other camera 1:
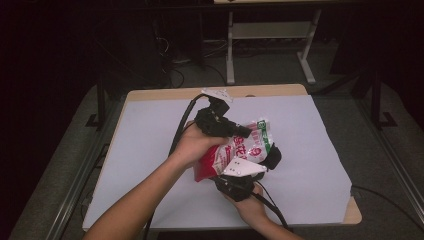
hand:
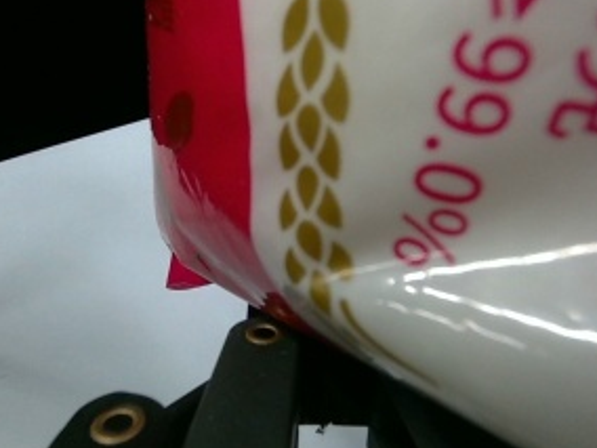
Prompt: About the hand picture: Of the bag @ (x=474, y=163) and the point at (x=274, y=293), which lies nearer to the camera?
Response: bag @ (x=474, y=163)

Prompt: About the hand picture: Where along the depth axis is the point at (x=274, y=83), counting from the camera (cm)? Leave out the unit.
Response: 6.1

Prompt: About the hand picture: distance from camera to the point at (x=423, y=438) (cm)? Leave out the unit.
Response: 6.1

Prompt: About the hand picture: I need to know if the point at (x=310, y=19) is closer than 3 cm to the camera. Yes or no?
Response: no

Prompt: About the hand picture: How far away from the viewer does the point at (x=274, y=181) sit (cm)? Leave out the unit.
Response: 6.5

